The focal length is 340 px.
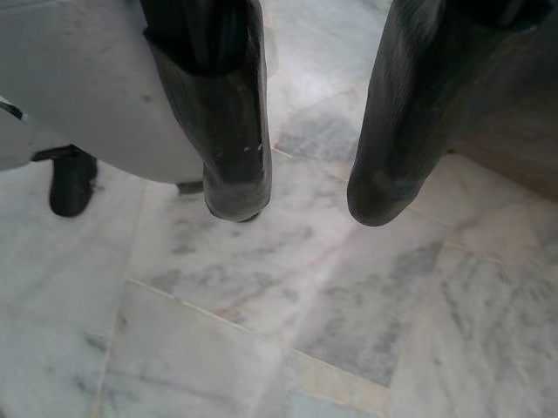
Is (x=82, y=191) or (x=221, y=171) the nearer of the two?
(x=221, y=171)

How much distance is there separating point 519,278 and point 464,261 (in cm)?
11.2

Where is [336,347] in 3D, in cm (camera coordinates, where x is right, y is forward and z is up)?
(9.7, 59.9, -23.4)

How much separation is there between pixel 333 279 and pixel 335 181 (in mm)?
175

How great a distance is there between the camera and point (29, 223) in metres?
0.589

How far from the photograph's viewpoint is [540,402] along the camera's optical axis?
616 mm

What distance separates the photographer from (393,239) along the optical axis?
62.4cm

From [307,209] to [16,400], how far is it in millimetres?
585

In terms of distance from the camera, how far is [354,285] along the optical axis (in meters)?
0.611

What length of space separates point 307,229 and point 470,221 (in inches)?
12.15

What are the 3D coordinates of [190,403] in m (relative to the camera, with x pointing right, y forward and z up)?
(-0.154, 0.579, -0.321)

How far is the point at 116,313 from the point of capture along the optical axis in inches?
23.04

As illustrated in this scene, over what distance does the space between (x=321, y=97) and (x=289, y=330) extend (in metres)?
0.427

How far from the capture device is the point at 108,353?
1.903 feet

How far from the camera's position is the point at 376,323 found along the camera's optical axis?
60.7cm

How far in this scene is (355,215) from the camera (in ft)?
0.336

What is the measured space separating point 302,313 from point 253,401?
0.170 m

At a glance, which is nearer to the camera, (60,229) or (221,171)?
(221,171)

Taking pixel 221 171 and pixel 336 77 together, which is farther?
pixel 336 77

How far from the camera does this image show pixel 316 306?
1.982 ft

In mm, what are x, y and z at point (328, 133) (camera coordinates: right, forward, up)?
(86, 632, 148)
